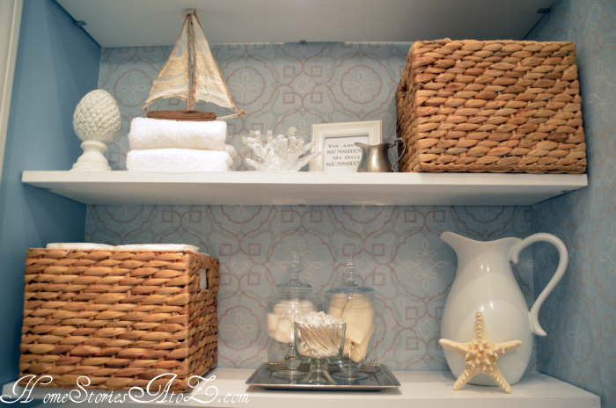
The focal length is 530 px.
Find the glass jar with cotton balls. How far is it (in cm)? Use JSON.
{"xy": [288, 313], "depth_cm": 99.5}
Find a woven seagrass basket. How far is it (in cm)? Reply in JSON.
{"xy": [118, 318], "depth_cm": 91.2}
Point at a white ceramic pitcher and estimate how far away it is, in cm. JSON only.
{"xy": [494, 301], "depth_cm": 95.3}
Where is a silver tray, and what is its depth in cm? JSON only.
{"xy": [368, 384], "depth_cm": 91.5}
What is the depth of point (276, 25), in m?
1.13
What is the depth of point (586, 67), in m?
0.94
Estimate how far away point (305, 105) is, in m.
1.18
